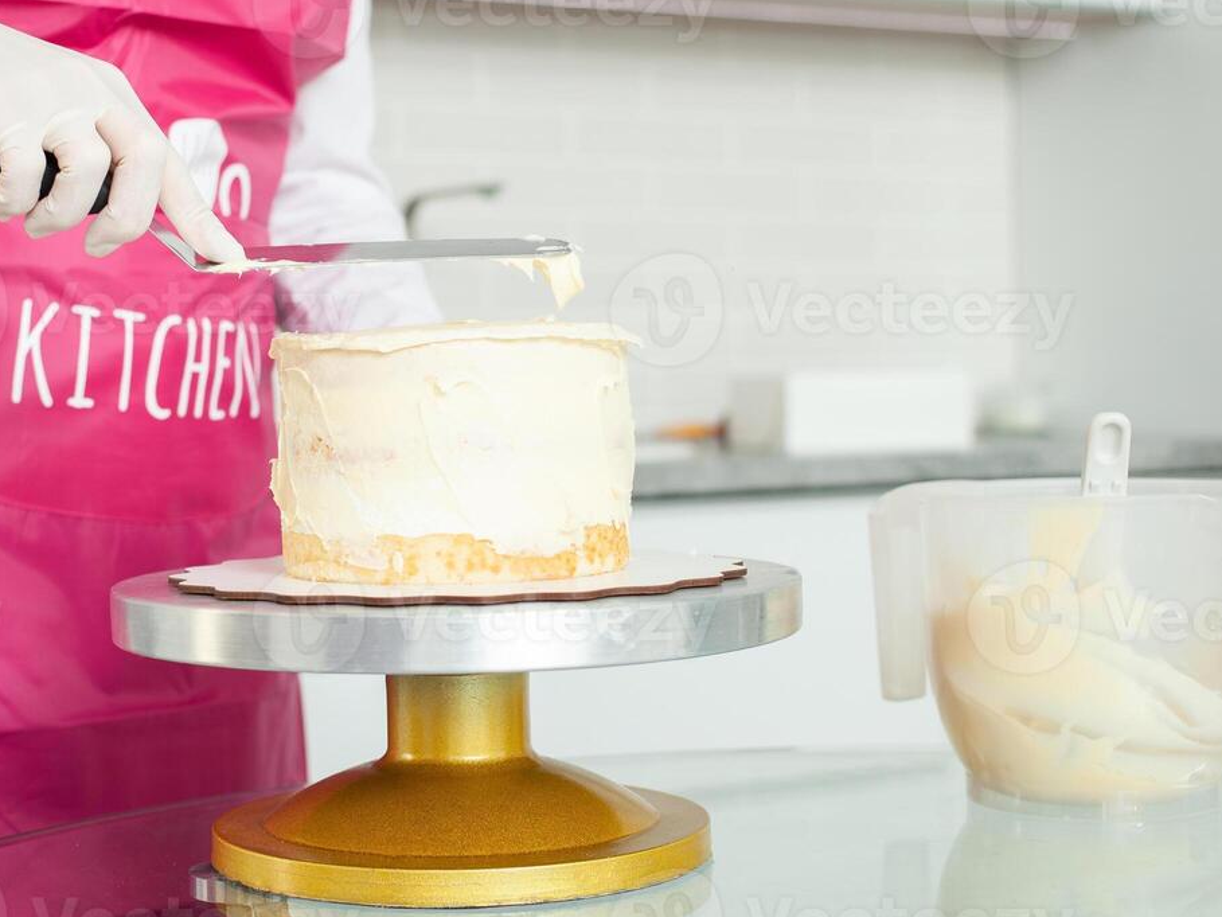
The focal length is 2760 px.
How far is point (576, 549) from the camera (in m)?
1.216
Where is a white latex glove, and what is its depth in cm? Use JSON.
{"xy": [24, 114], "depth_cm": 117.2}
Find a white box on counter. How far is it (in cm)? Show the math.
Position in the image: (855, 412)
Opposite edges: (730, 416), (978, 409)
Span in the image = sqrt((978 - 730)^2 + (416 - 409)^2) = 248 px
True span: about 22.5 cm
Depth = focal length * true span / span in the image = 2760 * 22.5 / 248 = 250.4 cm
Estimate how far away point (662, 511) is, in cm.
218.6
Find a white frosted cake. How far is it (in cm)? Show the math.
Position in the image: (453, 455)
Opposite edges: (272, 467), (632, 447)
Span in the image = sqrt((632 - 272)^2 + (467 - 447)^2) = 361 px
True span: about 15.8 cm
Depth = focal length * true span / span in the image = 2760 * 15.8 / 361 = 120.8 cm
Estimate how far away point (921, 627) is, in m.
1.208
